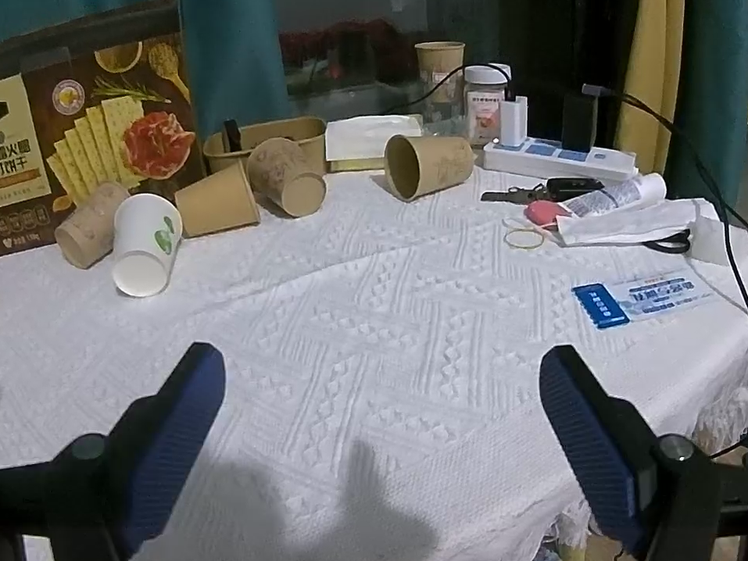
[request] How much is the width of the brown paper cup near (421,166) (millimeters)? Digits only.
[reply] 62
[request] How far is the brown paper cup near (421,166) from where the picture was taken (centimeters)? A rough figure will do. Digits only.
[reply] 51
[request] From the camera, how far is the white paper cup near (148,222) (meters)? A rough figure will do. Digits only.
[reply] 0.41
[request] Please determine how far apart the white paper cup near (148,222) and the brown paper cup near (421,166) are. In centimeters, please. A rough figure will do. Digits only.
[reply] 28
